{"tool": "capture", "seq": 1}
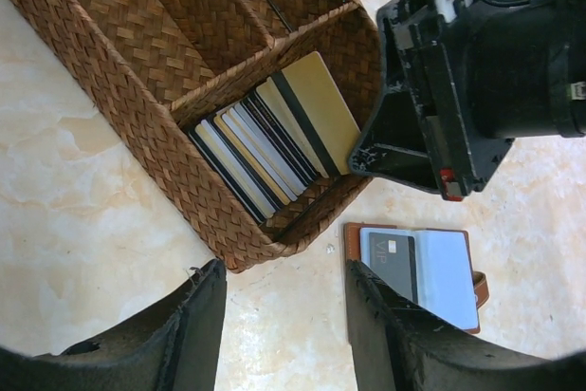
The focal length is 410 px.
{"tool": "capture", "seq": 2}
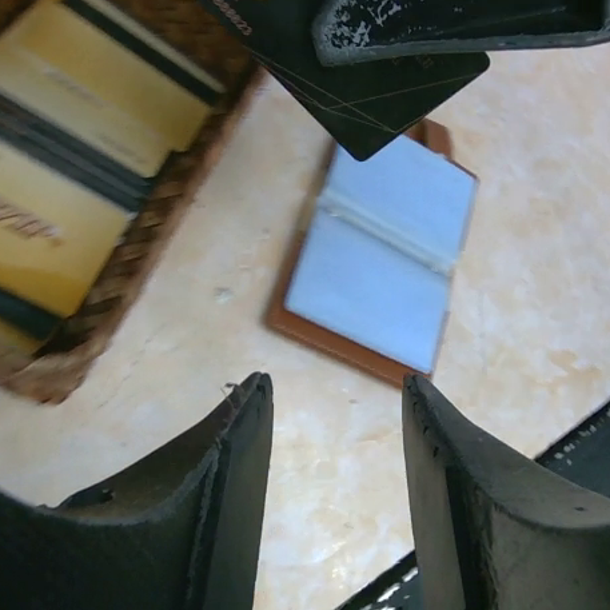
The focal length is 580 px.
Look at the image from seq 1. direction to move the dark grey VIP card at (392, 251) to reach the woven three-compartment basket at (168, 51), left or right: left
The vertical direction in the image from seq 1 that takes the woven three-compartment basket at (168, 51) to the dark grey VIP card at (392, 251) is down.
